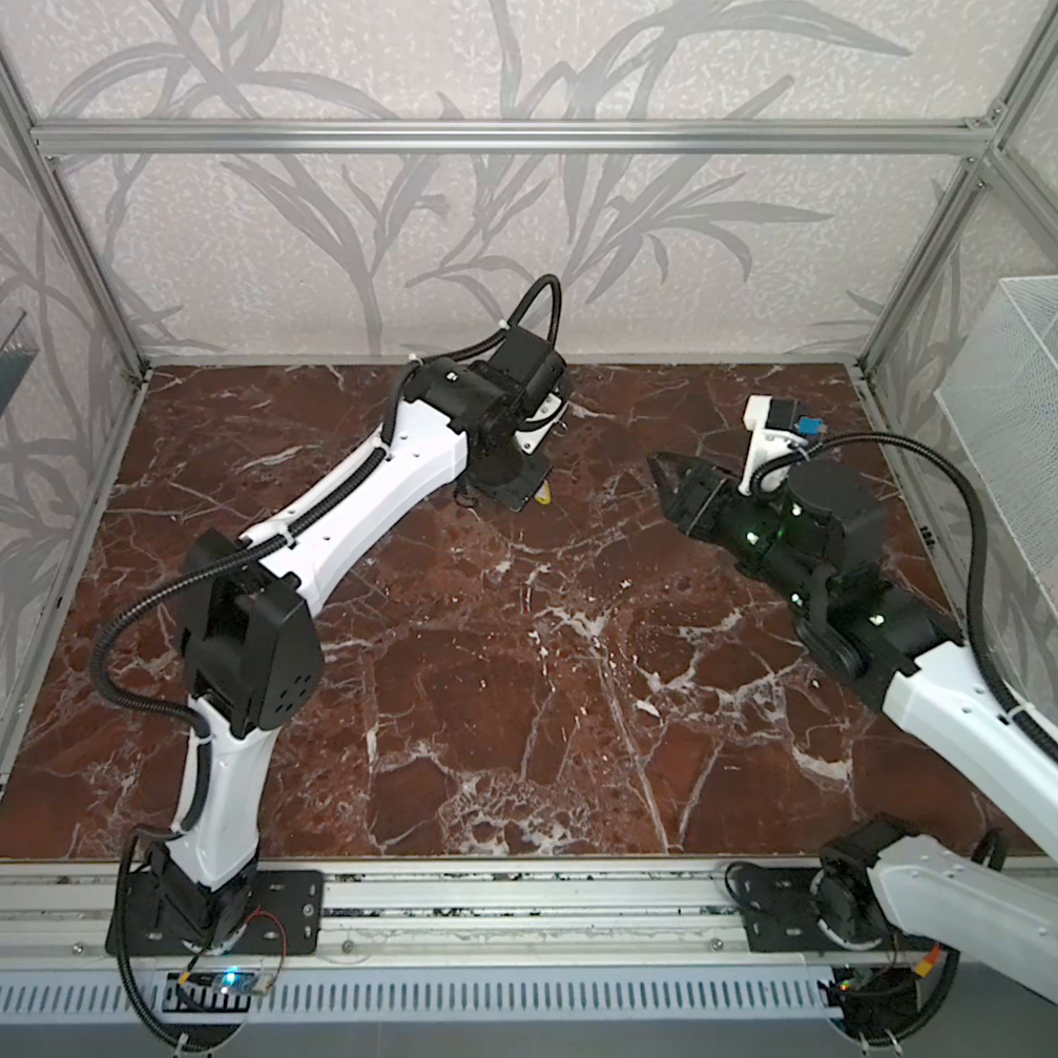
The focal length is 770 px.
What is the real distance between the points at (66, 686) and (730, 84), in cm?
107.0
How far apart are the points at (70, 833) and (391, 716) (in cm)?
34.8
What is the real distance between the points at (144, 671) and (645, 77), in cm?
93.0
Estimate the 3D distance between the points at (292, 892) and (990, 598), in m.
0.92
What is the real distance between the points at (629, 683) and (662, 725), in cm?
5.8
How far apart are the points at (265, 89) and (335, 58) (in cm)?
9.8
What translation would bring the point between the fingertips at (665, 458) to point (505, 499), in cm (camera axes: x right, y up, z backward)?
-15.9, -4.1, -0.2
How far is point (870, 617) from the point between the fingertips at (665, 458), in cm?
25.1
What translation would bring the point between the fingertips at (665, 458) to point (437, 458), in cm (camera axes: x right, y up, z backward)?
-22.0, 0.7, 18.3
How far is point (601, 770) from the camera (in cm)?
84.6
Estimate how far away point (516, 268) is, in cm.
115.5
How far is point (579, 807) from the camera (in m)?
0.82
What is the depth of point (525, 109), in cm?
96.5
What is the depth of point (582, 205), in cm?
107.2
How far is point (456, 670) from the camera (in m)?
0.92
